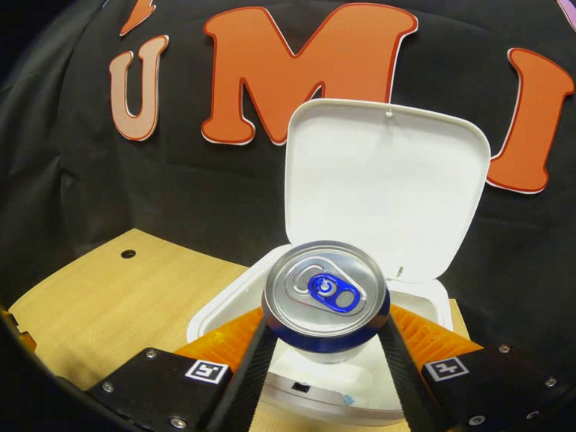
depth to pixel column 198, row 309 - 18.9 in
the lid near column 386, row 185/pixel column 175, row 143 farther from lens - Pixel column 175, row 143
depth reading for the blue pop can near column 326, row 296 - 4.1 in
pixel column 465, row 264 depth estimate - 15.4 in
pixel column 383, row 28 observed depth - 8.3 in
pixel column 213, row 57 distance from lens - 12.3 in
